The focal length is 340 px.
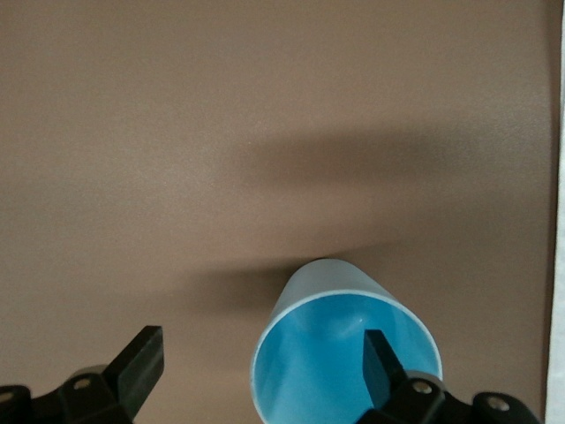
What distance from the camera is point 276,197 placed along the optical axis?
20.9 cm

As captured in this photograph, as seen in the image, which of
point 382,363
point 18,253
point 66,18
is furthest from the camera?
point 18,253

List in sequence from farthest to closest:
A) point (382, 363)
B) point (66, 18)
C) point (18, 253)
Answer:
point (18, 253) → point (66, 18) → point (382, 363)

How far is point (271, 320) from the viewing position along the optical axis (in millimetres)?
141

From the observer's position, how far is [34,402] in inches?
4.04

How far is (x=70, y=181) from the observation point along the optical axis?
0.700 ft

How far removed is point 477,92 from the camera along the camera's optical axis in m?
0.20

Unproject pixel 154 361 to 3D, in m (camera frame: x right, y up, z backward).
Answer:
(-0.055, -0.061, -0.142)

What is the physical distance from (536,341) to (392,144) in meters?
0.15

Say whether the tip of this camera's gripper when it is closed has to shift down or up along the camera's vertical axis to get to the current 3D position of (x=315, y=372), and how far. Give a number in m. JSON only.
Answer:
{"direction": "down", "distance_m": 0.025}

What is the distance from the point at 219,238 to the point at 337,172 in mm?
84

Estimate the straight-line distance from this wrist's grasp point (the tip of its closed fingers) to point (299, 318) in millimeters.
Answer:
58

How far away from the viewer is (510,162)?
0.657ft

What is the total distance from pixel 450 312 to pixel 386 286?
1.74 inches

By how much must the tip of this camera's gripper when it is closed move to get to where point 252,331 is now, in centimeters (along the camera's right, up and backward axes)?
(-1.1, -1.3, -5.8)

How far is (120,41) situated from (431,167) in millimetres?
199

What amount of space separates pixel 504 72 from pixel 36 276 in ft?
1.03

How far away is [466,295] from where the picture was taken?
0.21 metres

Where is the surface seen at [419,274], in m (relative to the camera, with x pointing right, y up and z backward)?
(0.084, -0.036, -0.212)

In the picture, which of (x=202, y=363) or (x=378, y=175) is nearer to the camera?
(x=378, y=175)

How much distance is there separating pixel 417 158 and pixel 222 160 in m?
0.12

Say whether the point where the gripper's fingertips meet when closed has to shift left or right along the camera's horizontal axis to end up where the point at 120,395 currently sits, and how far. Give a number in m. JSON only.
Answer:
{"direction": "left", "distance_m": 0.044}

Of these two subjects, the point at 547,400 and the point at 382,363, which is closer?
the point at 382,363

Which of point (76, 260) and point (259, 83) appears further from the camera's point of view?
point (76, 260)

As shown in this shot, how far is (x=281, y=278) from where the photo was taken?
21.6cm

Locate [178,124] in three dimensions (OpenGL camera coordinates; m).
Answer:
(-0.064, 0.055, -0.206)

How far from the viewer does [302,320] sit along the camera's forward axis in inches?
8.60
